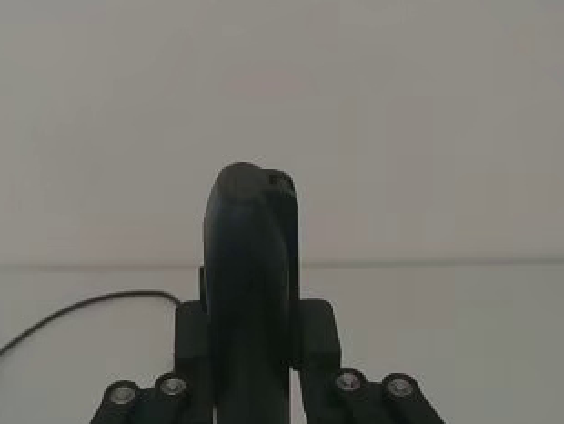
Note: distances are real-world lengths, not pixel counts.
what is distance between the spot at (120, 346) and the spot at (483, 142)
Approximately 371 millimeters
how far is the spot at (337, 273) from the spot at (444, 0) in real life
Approximately 274 millimeters
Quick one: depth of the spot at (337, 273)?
Approximately 704 millimeters
